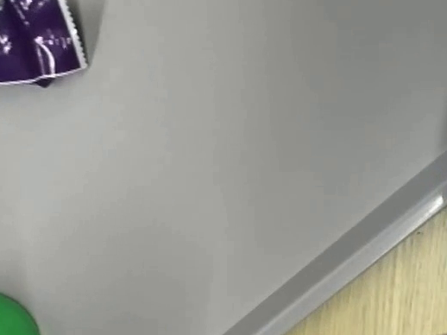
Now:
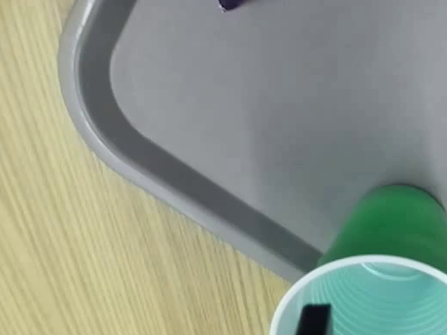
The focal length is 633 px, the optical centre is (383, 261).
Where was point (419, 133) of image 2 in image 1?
[15, 250]
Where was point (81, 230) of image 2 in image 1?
out of view
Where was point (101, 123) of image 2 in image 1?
out of view
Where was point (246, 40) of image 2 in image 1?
out of view
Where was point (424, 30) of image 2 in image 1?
[20, 162]
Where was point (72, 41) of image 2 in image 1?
out of view
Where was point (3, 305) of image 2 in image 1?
out of view
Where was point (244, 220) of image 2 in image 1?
out of view
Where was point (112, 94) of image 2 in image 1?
out of view
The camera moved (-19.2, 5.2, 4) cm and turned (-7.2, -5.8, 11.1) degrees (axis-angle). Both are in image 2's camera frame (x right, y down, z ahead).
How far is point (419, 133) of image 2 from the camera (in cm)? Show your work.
In image 1: (15, 250)
Lens distortion: small
Corrected for the turn = (15, 250) rotated by (7.2, 5.8, -11.1) degrees = (92, 235)
Parallax in x = 92 - 419 = -327 px
Pixels from centre = 92 - 383 = -291 px
Depth = (focal length · move right - pixels from centre · move ahead) / parallax = (633 · (-19.2) - (-291) · 4) / (-327) = (-12153.6 - (-1164)) / (-327) = -10989.6 / (-327) = 33.6 cm
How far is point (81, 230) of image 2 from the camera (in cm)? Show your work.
In image 1: out of view, so can't triangulate
Depth by eye ≈ 37.7 cm
